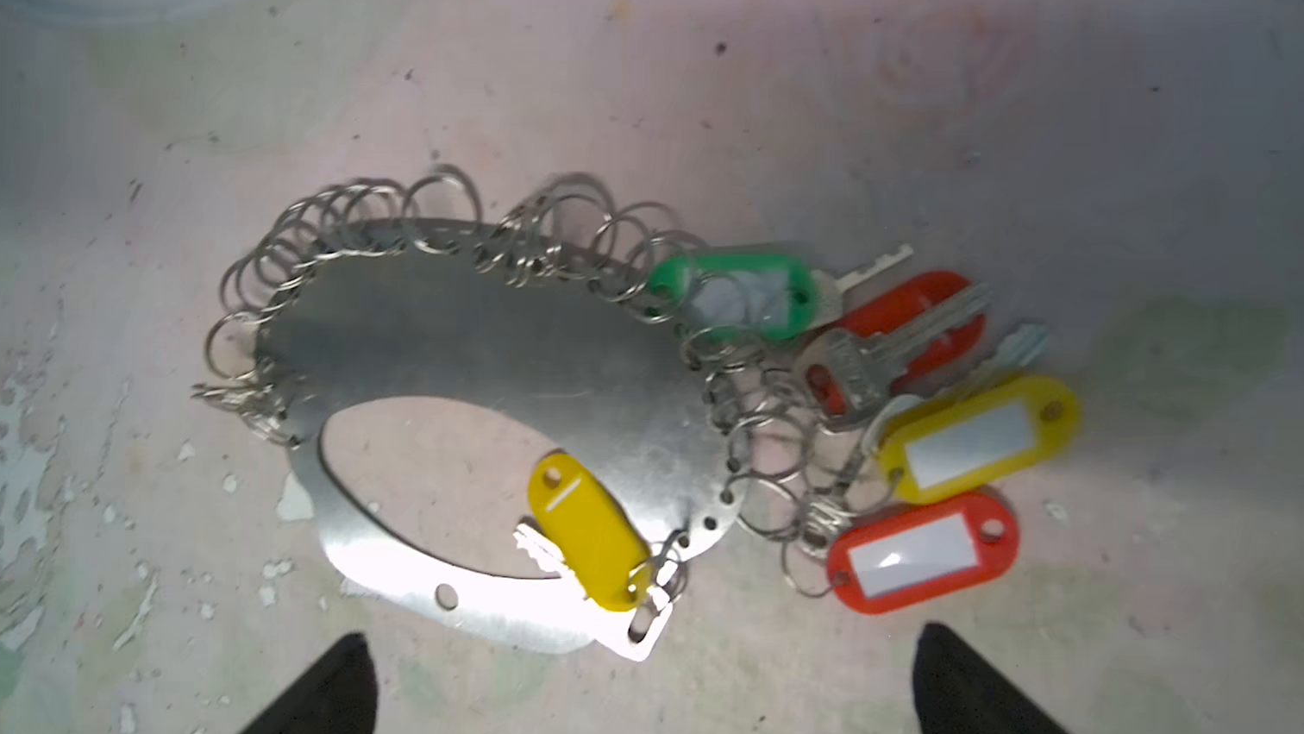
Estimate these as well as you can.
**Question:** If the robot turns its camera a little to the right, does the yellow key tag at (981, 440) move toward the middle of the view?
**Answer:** yes

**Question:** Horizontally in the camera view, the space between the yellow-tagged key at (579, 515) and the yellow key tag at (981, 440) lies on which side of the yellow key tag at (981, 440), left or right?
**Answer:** left

